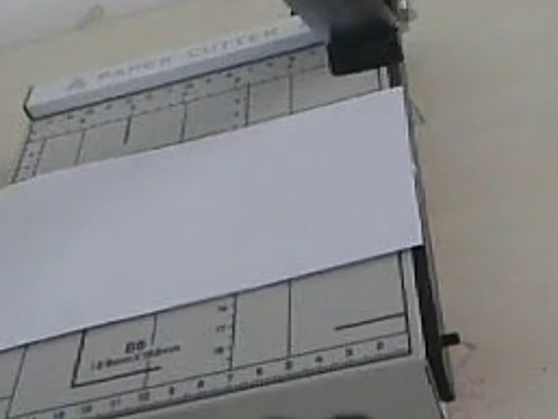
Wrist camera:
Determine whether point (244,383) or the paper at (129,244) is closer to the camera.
Point (244,383).
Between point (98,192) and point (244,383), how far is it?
14.2 centimetres.
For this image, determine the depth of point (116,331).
38.2 centimetres.
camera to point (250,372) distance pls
34.5 centimetres.
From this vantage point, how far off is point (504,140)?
45.5 centimetres.
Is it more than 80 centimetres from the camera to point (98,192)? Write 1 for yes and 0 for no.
0
